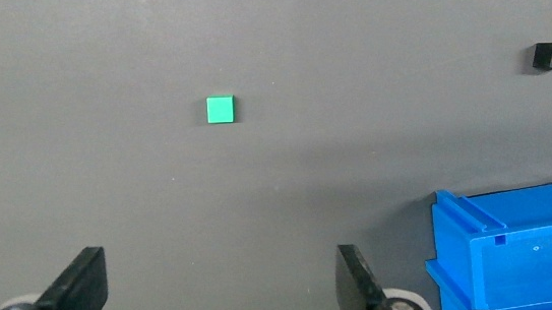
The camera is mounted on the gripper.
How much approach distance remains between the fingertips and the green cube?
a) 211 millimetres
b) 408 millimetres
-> b) 408 millimetres
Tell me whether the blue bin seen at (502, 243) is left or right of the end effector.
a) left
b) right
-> b) right
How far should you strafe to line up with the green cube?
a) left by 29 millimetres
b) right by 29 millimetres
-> a) left by 29 millimetres
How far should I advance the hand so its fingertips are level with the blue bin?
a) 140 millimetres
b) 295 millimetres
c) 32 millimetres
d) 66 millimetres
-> b) 295 millimetres
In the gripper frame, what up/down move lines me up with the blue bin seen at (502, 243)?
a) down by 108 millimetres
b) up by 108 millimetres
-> a) down by 108 millimetres
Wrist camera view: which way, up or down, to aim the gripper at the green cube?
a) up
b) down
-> a) up
